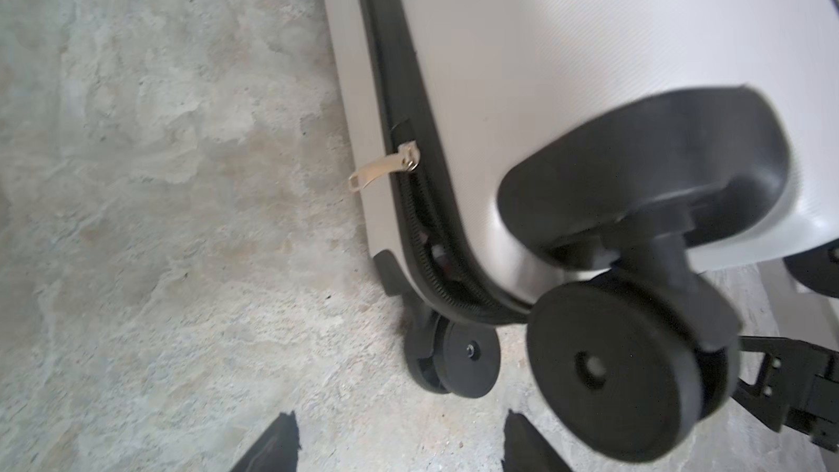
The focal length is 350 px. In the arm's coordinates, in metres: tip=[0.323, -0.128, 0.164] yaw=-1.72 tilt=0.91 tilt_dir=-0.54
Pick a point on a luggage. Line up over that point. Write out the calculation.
Luggage: at (568, 31)
Where the gripper would land: (291, 394)
Offset right in the picture: about 0.039 m
Offset up in the picture: about 0.108 m
Picture right, in the arm's axes = (cos(yaw), sin(yaw)) = (cos(-1.72), sin(-1.72)) = (-0.149, -0.989)
Picture up, in the arm's axes = (-sin(yaw), cos(yaw)) = (0.989, -0.149)
Move = offset right * picture right + offset up * picture up = 0.039 * (-0.149, -0.989) + 0.108 * (0.989, -0.149) = (0.101, -0.055) m
New position = tip + move = (0.323, -0.128) + (0.101, -0.055) = (0.424, -0.183) m
Length of the move = sqrt(0.101^2 + (-0.055)^2) = 0.115 m
Lined up before moving (within 0.02 m)? 0.115 >= 0.02, so no
